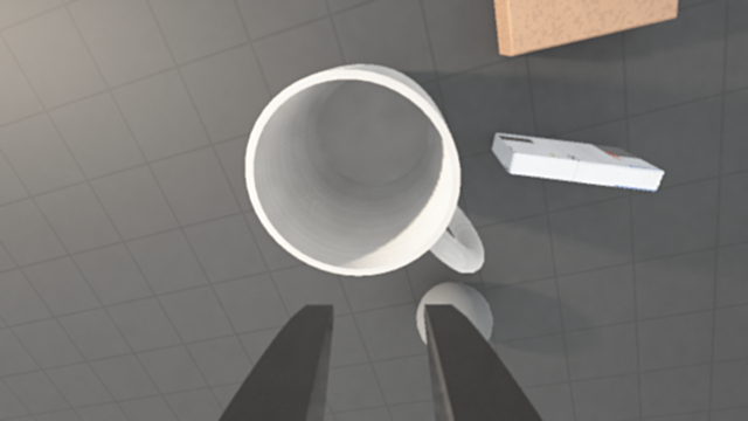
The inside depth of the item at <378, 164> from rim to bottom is 7.9 centimetres.
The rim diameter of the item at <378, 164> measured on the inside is 6.7 centimetres.
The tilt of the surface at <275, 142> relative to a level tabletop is 89°.
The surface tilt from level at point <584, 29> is 1°.
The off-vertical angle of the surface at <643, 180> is 90°.
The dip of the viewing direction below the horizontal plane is 66°.
